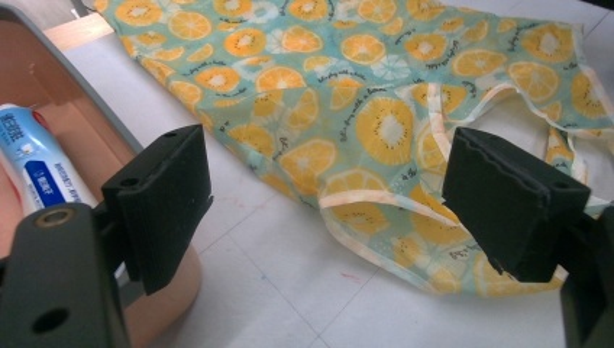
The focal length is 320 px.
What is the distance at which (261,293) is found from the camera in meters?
0.201

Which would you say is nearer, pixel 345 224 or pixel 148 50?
pixel 345 224

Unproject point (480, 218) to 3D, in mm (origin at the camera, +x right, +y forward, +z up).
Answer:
(47, 85, -12)

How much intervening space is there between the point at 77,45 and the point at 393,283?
1.388ft

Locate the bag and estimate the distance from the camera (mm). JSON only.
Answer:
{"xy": [348, 109], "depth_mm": 211}

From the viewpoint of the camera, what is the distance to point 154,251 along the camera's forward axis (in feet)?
0.245

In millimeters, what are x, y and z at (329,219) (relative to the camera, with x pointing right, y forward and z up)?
(14, 197, -28)

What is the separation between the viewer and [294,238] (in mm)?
224

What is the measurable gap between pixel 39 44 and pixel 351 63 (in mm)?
267

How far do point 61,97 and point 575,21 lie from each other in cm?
60.4

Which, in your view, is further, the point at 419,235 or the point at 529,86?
the point at 529,86

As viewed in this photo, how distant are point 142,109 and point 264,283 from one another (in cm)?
20.2

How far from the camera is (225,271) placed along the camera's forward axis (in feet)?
0.684

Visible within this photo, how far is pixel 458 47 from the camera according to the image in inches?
13.32

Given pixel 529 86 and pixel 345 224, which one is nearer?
pixel 345 224

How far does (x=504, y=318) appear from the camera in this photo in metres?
0.197

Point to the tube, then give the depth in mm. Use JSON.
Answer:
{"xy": [39, 170], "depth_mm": 205}

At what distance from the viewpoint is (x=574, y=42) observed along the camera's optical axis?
0.302 metres

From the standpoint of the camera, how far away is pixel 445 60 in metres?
0.333
